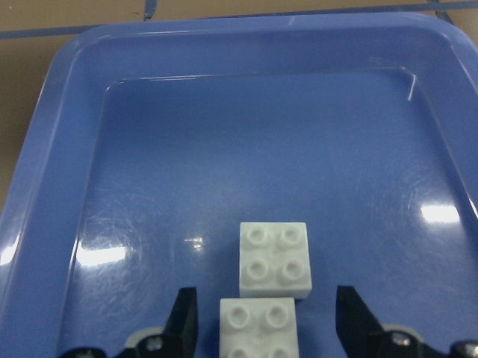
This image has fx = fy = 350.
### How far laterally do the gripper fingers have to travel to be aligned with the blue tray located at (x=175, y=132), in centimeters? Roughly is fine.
left 5 centimeters

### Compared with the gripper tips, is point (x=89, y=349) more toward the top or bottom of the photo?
bottom

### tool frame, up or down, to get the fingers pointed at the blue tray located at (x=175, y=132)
up

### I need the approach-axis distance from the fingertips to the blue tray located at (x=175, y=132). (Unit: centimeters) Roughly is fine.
7 centimeters

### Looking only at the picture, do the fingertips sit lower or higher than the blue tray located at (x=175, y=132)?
lower

